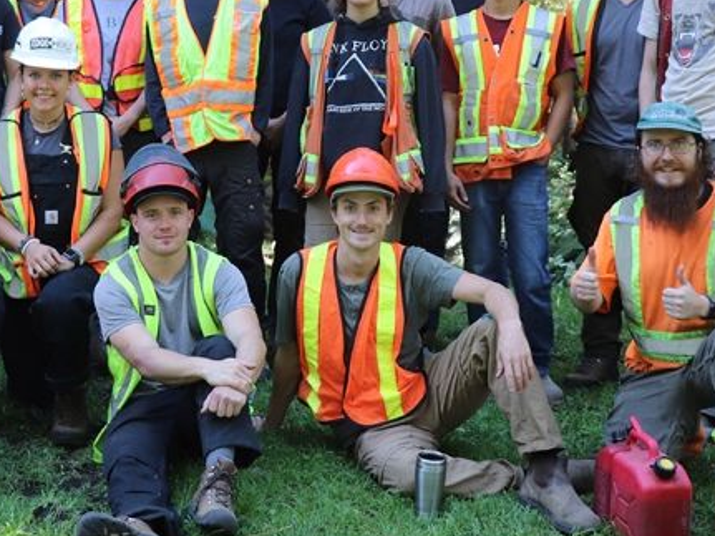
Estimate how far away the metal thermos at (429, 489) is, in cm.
424.6
